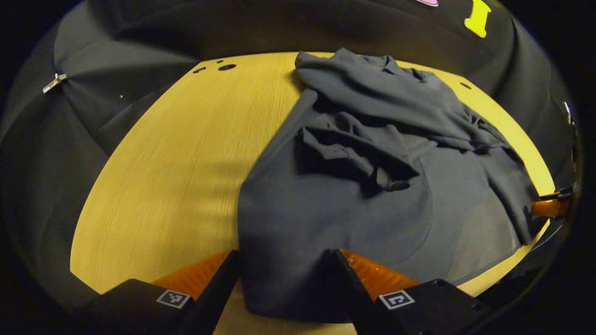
Estimate the distance between the camera and the garment at (360, 187). -> 19.5 centimetres.
Is the spot at pixel (278, 105) less than 70 centimetres away from where the picture was taken? True or false? -> True.
How far off is the spot at pixel (330, 164) from whoever took this picture? -> 20.9 centimetres.
what depth is the table at (165, 187) at -> 19.7 centimetres.
Say the depth of the spot at pixel (231, 187). -> 19.6 centimetres.
Estimate how far from the lens the spot at pixel (387, 212) is. -> 17.6 centimetres.
If I drew a straight line from the garment at (360, 187) to the spot at pixel (341, 63), how long would it be? -> 25.6 centimetres.
